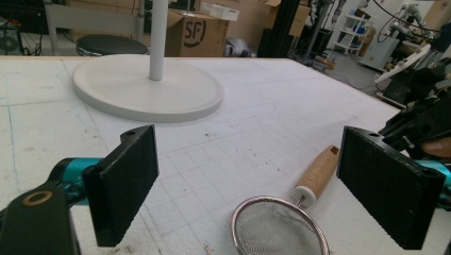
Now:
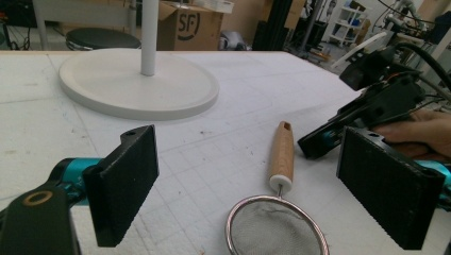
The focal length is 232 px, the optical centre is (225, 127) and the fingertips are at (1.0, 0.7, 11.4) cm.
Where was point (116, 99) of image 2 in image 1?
[126, 102]
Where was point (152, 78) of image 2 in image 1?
[160, 82]
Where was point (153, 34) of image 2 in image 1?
[162, 40]
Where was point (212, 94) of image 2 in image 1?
[217, 98]
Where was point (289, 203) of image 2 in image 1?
[292, 203]
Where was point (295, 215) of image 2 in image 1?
[297, 215]
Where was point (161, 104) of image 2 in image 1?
[168, 107]
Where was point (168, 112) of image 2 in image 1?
[175, 114]
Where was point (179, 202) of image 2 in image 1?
[184, 199]
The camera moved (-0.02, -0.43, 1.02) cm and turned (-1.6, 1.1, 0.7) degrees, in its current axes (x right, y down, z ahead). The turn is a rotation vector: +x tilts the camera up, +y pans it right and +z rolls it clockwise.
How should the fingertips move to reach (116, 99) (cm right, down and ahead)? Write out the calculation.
Same point in image 1: (126, 102)
Lens distortion: small
Corrected for the turn = (126, 102) rotated by (1.6, -1.1, -0.7) degrees = (120, 96)
Shift in x = 120 - 116 = 4 px, too small to triangulate
Depth ~ 25.5 cm
Right of the camera = (x - centre x) * depth / focal length = (116 - 225) * 25.5 / 232 = -12.0 cm
Down from the camera = (y - centre y) * depth / focal length = (99 - 127) * 25.5 / 232 = -3.1 cm
From the fingertips = (right, down, depth) - fingertips = (-12.0, -3.1, 25.5) - (1.0, 0.7, 11.4) = (-13.0, -3.8, 14.1) cm
If I closed now, would that point be between the fingertips? no
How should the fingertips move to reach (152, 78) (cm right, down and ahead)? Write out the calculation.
Same point in image 1: (160, 82)
Lens distortion: small
Corrected for the turn = (160, 82) rotated by (1.6, -1.1, -0.7) degrees = (154, 76)
Shift in x = 154 - 152 = 2 px, too small to triangulate
Depth ~ 32.3 cm
Right of the camera = (x - centre x) * depth / focal length = (152 - 225) * 32.3 / 232 = -10.2 cm
Down from the camera = (y - centre y) * depth / focal length = (78 - 127) * 32.3 / 232 = -6.8 cm
From the fingertips = (right, down, depth) - fingertips = (-10.2, -6.8, 32.3) - (1.0, 0.7, 11.4) = (-11.2, -7.5, 20.9) cm
If I closed now, would that point be between the fingertips? no
